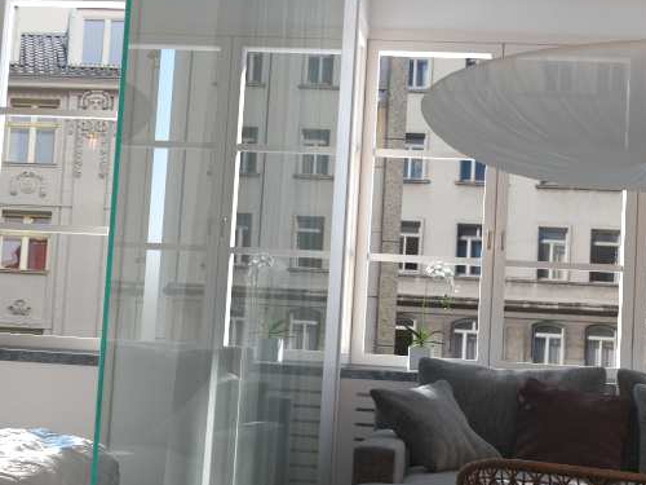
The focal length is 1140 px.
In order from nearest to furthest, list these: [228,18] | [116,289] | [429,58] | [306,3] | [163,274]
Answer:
1. [116,289]
2. [163,274]
3. [228,18]
4. [306,3]
5. [429,58]

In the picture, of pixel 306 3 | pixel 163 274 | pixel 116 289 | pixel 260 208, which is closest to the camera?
pixel 116 289

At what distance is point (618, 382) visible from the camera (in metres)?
4.96

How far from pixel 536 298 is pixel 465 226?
18.4ft

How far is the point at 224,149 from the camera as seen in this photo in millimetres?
2737

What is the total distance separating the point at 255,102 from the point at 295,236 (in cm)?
86

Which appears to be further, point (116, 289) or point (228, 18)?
point (228, 18)

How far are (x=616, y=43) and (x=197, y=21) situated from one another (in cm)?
98

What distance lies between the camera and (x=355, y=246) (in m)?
5.75

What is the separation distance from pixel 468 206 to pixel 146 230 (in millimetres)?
61087

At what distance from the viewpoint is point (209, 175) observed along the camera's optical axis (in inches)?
103

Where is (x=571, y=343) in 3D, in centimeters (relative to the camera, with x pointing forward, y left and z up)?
(5915, -1296, -525)

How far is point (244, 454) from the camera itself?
316 cm

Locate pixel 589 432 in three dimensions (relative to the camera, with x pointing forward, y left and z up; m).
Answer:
(4.66, -1.10, -0.78)

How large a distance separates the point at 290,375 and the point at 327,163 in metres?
1.05

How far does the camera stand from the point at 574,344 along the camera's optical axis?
59.1m

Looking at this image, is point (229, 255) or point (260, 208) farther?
point (260, 208)

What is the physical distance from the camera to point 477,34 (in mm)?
5756

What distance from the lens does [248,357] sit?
124 inches

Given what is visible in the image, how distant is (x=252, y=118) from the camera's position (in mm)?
3057

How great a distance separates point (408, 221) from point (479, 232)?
4169mm

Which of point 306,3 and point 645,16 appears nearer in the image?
point 306,3

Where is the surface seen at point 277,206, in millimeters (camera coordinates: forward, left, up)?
(3485, 139, 110)
